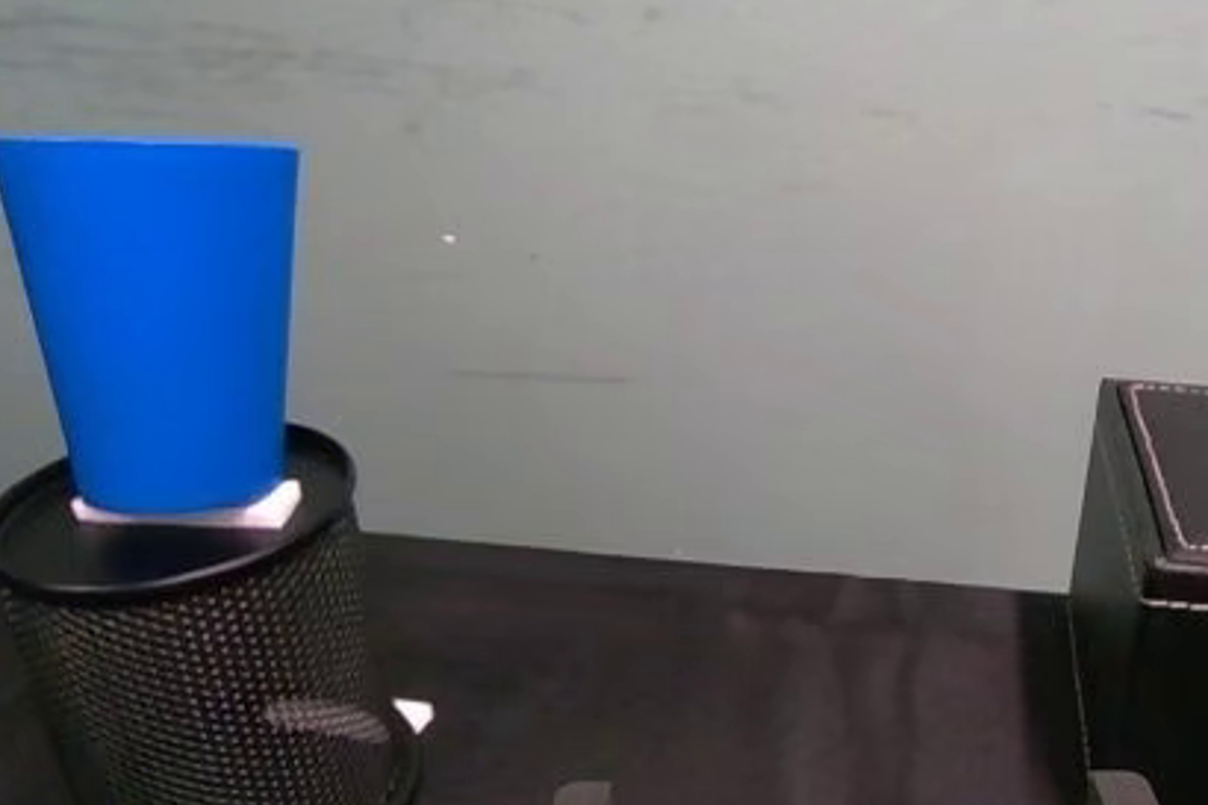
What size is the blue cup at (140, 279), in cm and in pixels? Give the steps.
True span ≈ 8.2 cm
Opposite edges: (135, 514), (143, 140)
Apparent span = √((143 - 135)² + (514 - 140)²) = 374 px
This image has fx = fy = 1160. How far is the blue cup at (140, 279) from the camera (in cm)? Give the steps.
Depth = focal length · true span / apparent span = 1160 · 8.2 / 374 = 25.4 cm
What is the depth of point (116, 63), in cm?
69.9
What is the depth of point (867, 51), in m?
0.650
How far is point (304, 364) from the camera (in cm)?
76.9
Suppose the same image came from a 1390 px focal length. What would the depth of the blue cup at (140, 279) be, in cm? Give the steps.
Depth = focal length · true span / apparent span = 1390 · 8.2 / 374 = 30.5 cm
